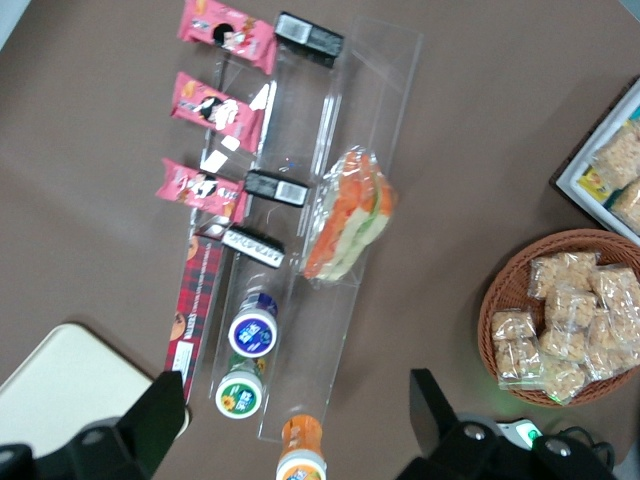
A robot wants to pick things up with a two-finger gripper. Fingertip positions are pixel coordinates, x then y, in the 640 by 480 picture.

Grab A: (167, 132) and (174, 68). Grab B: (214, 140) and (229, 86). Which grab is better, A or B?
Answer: B

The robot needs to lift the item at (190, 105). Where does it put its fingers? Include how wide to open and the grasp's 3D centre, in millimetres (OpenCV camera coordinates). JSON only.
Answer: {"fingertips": [[212, 137], [230, 89]], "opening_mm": 68, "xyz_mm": [-141, -173, 523]}

